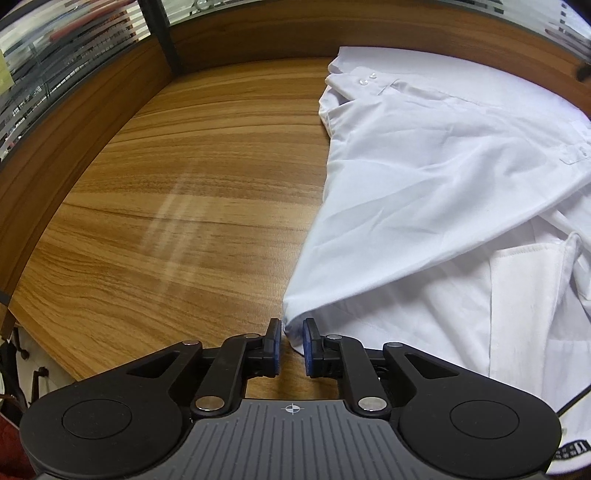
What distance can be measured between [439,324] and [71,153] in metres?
0.527

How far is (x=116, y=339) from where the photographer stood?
18.5cm

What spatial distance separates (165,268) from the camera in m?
0.218

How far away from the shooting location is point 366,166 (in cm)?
22.2

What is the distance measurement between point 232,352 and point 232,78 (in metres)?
0.494

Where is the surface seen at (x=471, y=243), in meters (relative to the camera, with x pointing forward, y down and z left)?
(0.161, -0.004, -0.120)

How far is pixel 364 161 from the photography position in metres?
0.227

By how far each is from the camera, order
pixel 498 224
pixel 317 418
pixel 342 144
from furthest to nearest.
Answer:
1. pixel 342 144
2. pixel 498 224
3. pixel 317 418

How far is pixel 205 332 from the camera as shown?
0.599 feet

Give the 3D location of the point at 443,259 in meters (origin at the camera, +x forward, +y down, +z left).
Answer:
(0.160, 0.007, -0.095)

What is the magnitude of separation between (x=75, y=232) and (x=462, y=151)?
45.7 centimetres

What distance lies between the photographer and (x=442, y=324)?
15.4cm

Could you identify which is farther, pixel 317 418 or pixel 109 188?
pixel 109 188

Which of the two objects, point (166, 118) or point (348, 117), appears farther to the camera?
point (166, 118)

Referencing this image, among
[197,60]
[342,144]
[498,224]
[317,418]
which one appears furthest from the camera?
[197,60]

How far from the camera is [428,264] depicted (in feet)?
0.521

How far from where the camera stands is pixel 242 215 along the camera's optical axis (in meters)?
0.236

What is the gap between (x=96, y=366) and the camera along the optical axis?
0.172 meters

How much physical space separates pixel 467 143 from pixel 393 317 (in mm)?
198

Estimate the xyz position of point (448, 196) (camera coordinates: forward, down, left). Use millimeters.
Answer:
(176, -39, -111)

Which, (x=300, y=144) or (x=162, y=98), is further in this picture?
(x=162, y=98)

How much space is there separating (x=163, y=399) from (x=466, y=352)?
16.6cm

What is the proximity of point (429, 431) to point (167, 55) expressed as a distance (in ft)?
2.279
